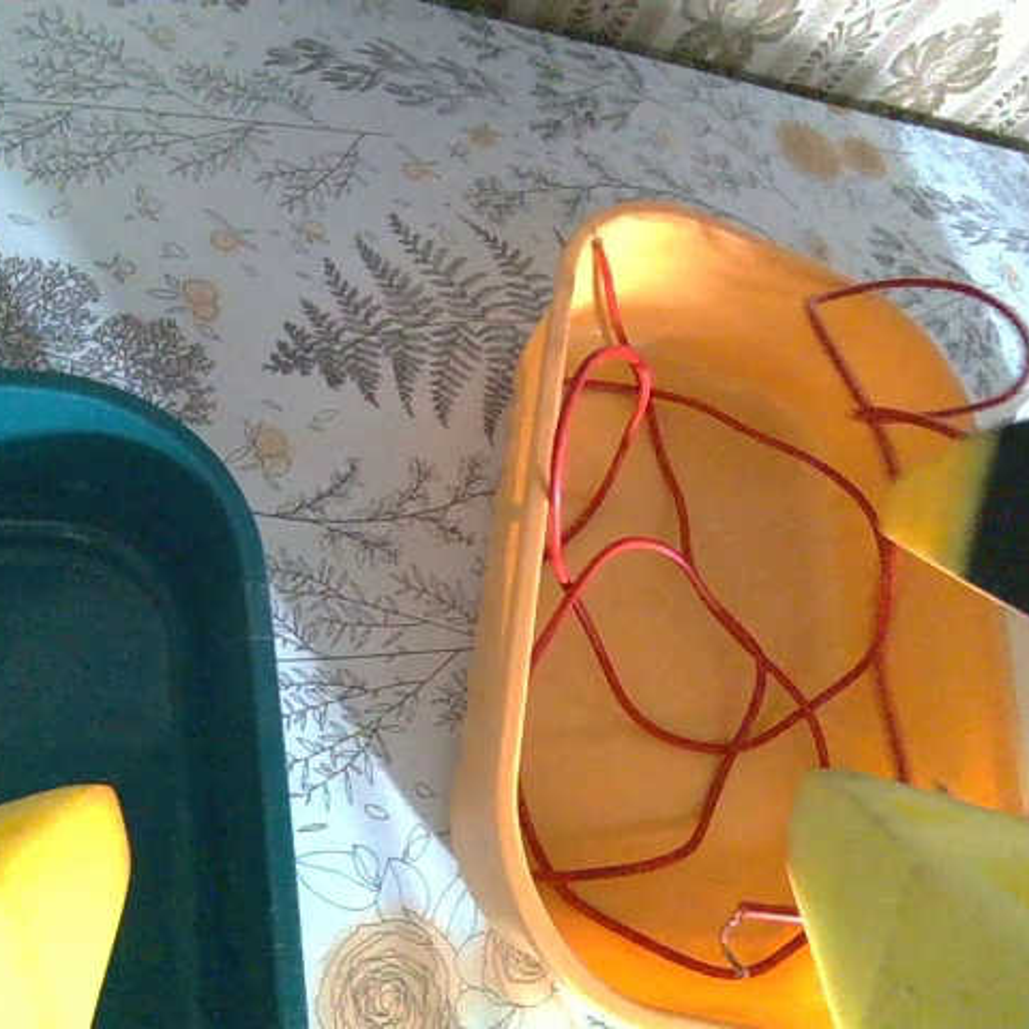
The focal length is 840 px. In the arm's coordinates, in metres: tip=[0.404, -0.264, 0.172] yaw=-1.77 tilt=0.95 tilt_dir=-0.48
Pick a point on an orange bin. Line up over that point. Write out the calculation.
Orange bin: at (483, 729)
Going straight down, the gripper lands at: (302, 862)
Gap right in the picture ≈ 0.049 m
Gap up in the picture ≈ 0.033 m
Picture right, in the arm's axes = (cos(yaw), sin(yaw)) = (cos(-1.77), sin(-1.77)) = (-0.198, -0.980)
Picture up, in the arm's axes = (-sin(yaw), cos(yaw)) = (0.980, -0.198)
Move = gap right * picture right + gap up * picture up = 0.049 * (-0.198, -0.980) + 0.033 * (0.980, -0.198) = (0.023, -0.055) m
Goal = tip + move = (0.404, -0.264) + (0.023, -0.055) = (0.427, -0.319) m
Distance to move = sqrt(0.023^2 + (-0.055)^2) = 0.060 m
Lined up already (within 0.02 m)? 0.060 >= 0.02, so no
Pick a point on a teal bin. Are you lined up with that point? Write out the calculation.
Teal bin: at (251, 708)
Going straight down, the gripper lands at: (302, 862)
Gap right in the picture ≈ -0.012 m
Gap up in the picture ≈ 0.030 m
Picture right, in the arm's axes = (cos(yaw), sin(yaw)) = (cos(-1.77), sin(-1.77)) = (-0.198, -0.980)
Picture up, in the arm's axes = (-sin(yaw), cos(yaw)) = (0.980, -0.198)
Move = gap right * picture right + gap up * picture up = -0.012 * (-0.198, -0.980) + 0.030 * (0.980, -0.198) = (0.032, 0.006) m
Goal = tip + move = (0.404, -0.264) + (0.032, 0.006) = (0.436, -0.258) m
Distance to move = sqrt(0.032^2 + 0.006^2) = 0.033 m
Lined up (within 0.02 m)? 0.033 >= 0.02, so no
